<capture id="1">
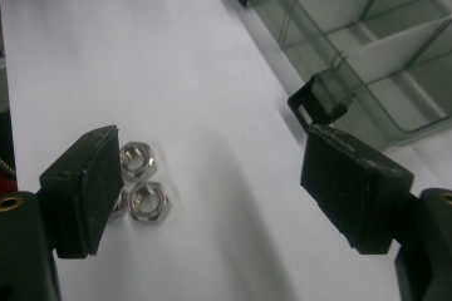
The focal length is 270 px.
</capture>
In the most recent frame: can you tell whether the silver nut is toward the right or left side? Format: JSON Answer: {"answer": "left"}
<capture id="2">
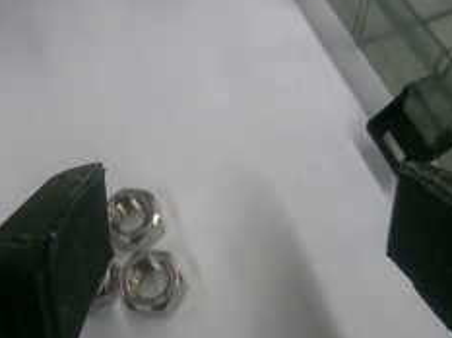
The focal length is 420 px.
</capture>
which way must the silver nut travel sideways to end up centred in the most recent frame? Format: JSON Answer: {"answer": "right"}
